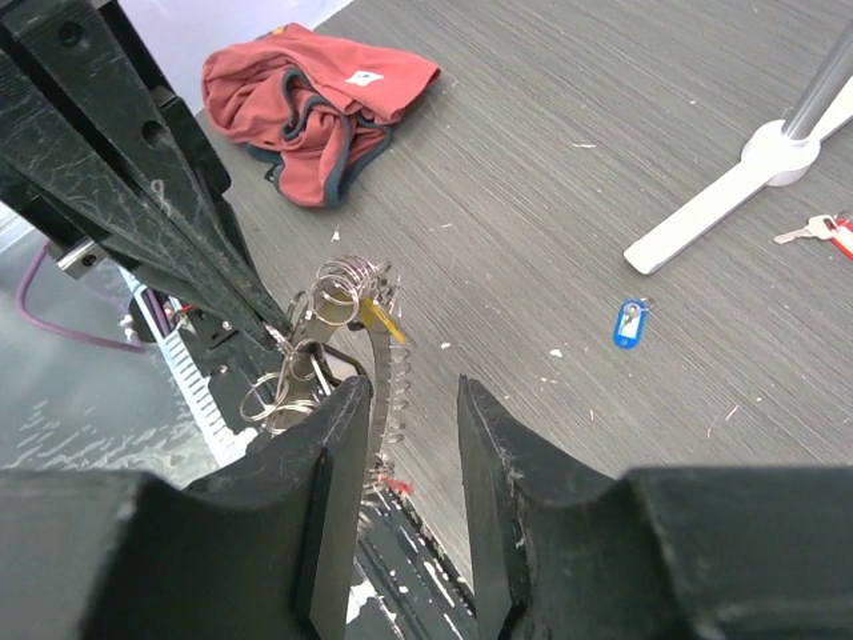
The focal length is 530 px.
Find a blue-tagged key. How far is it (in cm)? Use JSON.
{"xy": [629, 327], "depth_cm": 48.3}
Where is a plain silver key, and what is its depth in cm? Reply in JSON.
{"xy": [821, 227], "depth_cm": 47.6}
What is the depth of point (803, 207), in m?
0.489
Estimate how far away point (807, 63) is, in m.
0.544
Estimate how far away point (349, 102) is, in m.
0.584
